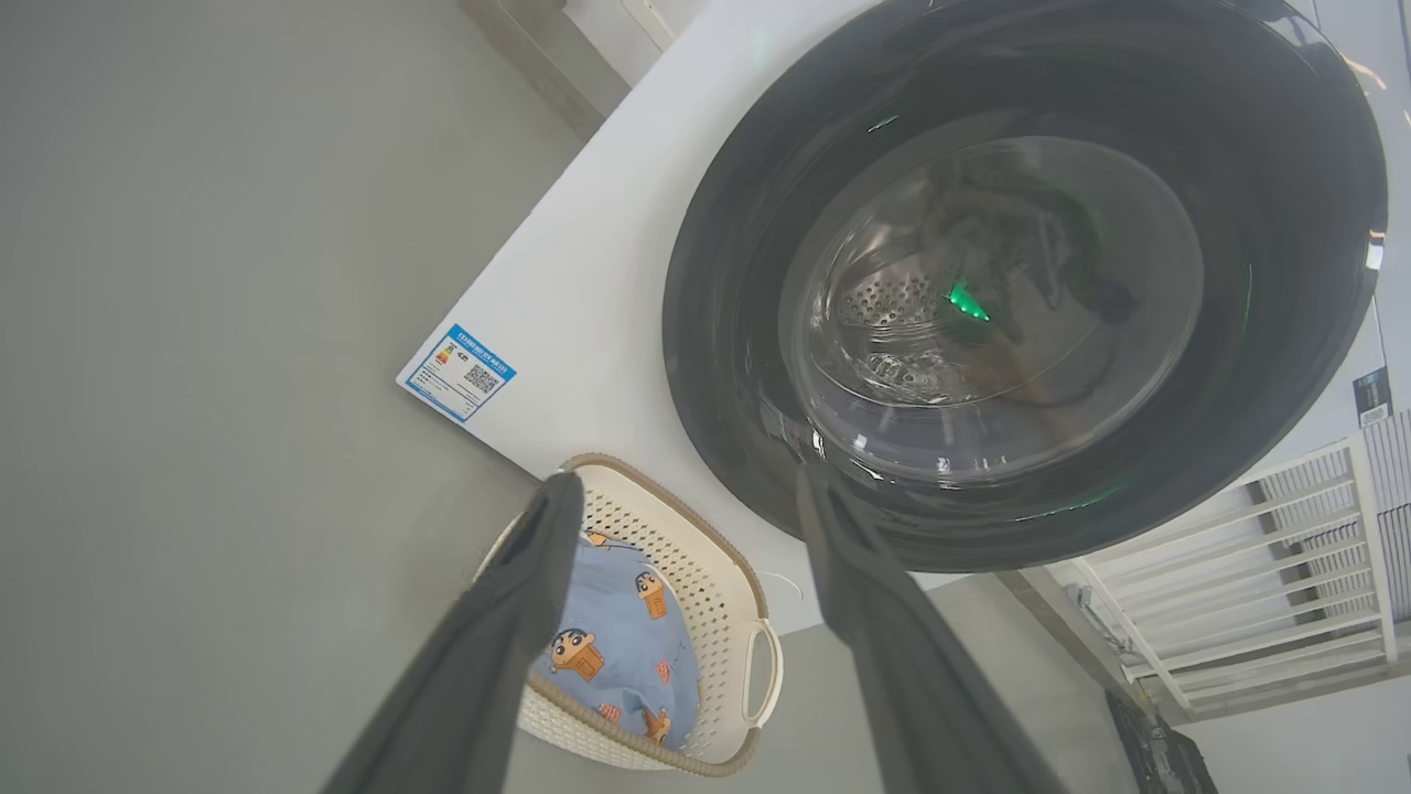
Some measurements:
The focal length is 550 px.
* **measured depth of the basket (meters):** 0.560
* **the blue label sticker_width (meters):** 0.062
